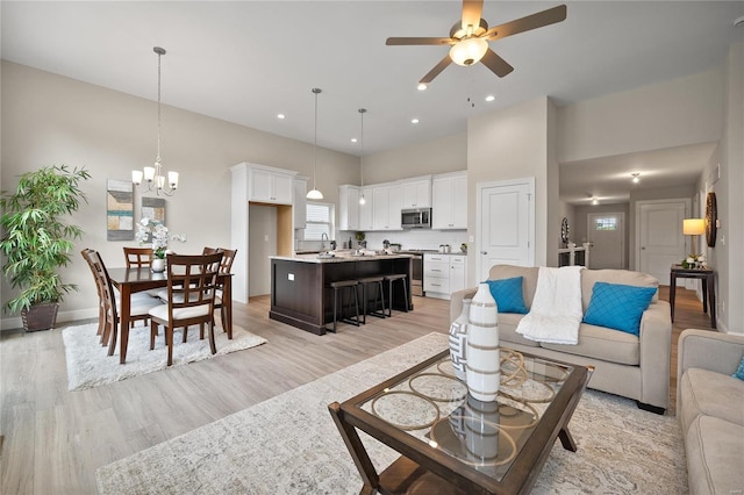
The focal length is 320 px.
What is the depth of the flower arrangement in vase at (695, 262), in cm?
469.5
